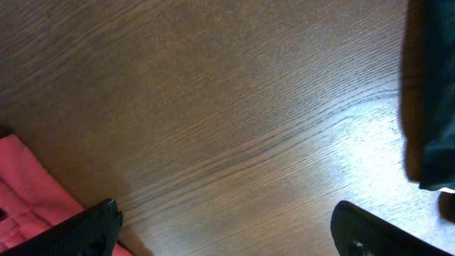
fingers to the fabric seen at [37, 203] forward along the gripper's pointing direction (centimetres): 8.7
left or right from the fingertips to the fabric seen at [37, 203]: left
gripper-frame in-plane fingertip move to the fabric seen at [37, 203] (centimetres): left by 17.2 / down by 7.8
